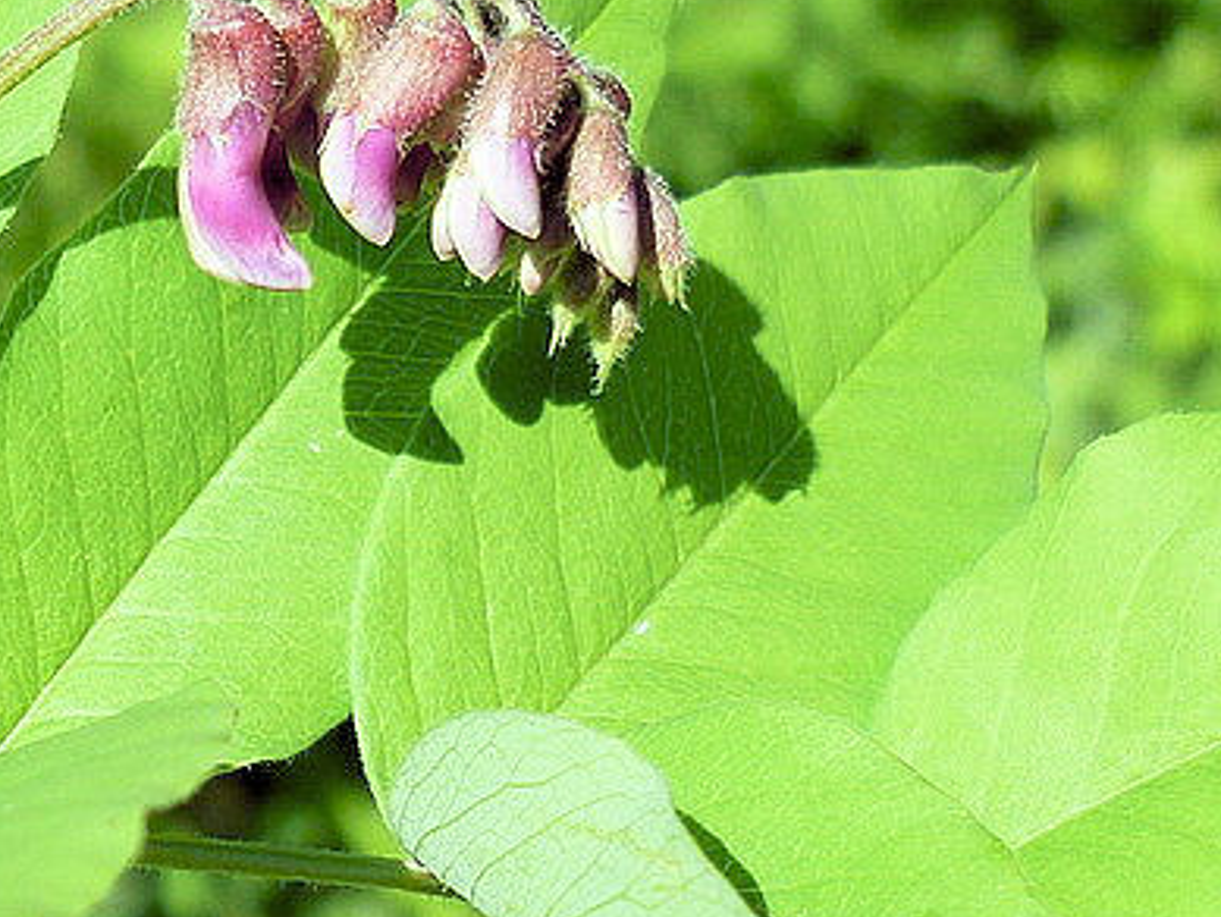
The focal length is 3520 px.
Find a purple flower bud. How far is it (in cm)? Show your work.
Pixel: (233, 146)
Edges: (224, 1), (243, 281)
Span in pixels = sqrt((243 - 224)^2 + (281 - 1)^2) = 281 px
Physical span ≈ 1.3 cm
Depth = focal length * physical span / span in pixels = 3520 * 1.3 / 281 = 16.3 cm
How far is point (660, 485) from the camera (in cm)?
17.1
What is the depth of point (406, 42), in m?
0.163
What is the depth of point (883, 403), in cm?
17.4
